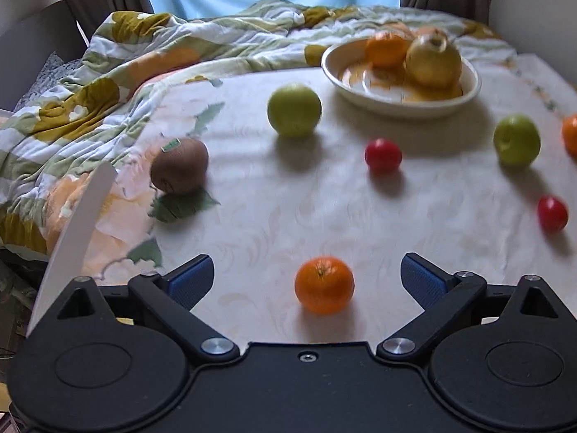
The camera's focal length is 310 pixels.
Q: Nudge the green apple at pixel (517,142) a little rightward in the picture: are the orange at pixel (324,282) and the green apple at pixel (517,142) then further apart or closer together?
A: further apart
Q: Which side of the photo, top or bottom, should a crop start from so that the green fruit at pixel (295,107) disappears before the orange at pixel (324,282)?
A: top
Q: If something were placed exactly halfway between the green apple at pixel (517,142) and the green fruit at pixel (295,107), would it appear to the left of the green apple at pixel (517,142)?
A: yes
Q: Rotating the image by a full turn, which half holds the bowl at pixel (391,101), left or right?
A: right
